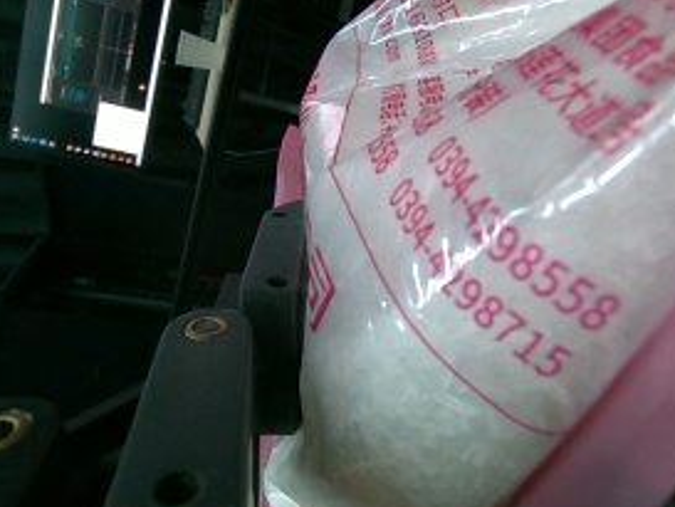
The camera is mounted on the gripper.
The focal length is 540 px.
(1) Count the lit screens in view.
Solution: One lit screen
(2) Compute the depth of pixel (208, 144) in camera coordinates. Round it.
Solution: 4 ft.
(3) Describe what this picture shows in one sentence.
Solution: A clear plastic bag with pink Chinese text and phone numbers, holding a whitish substance, is seen close up beside dark gripper parts, with a lit computer screen in the dim background.
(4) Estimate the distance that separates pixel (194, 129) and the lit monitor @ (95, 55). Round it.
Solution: 1 ft.
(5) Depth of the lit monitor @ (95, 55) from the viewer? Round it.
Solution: 5 ft.
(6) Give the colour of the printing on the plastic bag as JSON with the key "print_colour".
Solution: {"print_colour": "pink"}
